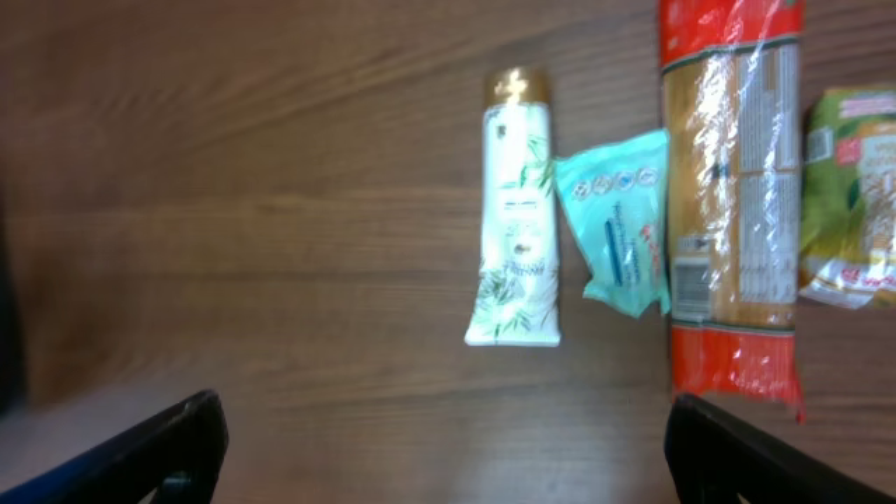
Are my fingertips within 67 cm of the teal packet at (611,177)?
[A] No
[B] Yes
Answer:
B
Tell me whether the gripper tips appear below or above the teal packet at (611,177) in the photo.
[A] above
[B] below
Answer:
B
